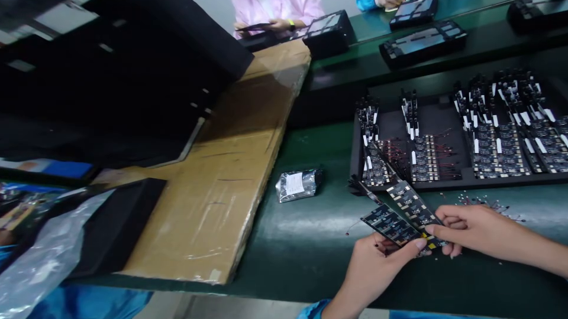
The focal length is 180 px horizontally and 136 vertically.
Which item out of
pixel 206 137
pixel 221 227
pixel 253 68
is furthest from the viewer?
pixel 253 68

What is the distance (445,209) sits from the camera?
18.7 centimetres

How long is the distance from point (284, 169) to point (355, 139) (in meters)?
0.220

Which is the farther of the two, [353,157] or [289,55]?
[289,55]

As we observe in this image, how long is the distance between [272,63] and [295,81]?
290 mm

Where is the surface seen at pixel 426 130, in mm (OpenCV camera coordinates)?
(274, -85, 310)

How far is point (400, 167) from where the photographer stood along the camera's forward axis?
11.76 inches

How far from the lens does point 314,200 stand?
0.425m

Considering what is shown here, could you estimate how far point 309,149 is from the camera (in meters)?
0.532

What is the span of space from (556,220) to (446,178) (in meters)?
0.174

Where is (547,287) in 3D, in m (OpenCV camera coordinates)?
(0.319, 0.231, 0.109)

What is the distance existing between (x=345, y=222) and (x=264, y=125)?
1.543 feet

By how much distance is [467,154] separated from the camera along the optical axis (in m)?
0.235

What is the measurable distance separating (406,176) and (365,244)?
0.539 ft

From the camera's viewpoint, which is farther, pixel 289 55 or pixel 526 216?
pixel 289 55

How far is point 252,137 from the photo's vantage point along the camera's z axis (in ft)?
2.198

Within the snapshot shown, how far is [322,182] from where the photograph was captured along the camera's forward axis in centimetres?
44.0

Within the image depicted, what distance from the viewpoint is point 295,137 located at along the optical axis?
0.600 metres

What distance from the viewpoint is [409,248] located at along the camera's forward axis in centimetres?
20.4

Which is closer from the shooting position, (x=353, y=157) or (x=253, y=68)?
(x=353, y=157)

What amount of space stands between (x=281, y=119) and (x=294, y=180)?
28.8cm

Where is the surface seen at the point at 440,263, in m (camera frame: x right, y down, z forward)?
(0.214, 0.212, 0.202)

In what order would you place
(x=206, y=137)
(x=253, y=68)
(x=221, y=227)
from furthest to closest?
1. (x=253, y=68)
2. (x=206, y=137)
3. (x=221, y=227)
